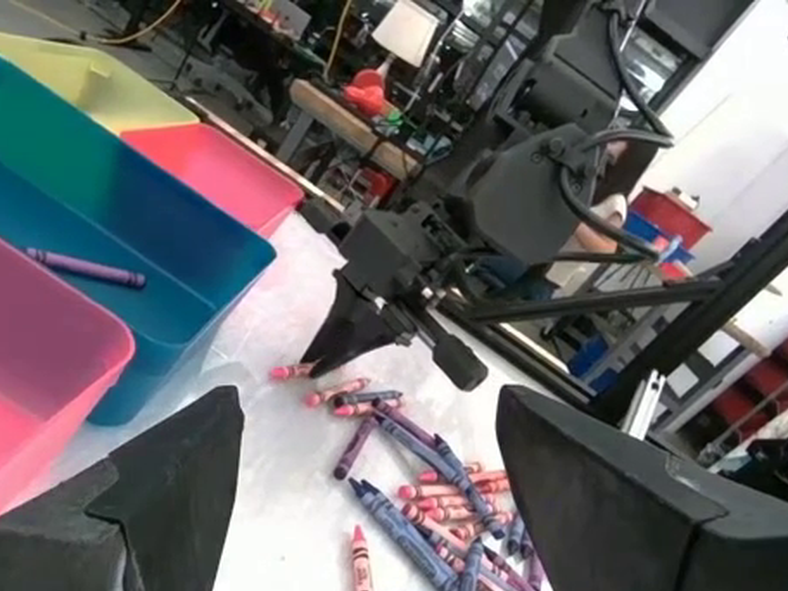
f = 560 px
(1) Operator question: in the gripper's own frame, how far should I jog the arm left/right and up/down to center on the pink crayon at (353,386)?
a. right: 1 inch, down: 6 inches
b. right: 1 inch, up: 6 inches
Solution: a.
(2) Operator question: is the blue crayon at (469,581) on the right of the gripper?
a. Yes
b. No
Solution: a.
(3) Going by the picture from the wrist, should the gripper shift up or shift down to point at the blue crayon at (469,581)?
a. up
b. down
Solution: b.
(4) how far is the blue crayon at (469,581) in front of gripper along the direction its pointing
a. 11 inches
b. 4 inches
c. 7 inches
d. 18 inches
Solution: c.
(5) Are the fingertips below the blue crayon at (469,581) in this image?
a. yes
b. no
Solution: b.
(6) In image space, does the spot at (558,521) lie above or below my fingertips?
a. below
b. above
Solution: a.
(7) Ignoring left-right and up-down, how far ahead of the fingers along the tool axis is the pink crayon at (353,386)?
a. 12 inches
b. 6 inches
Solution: a.
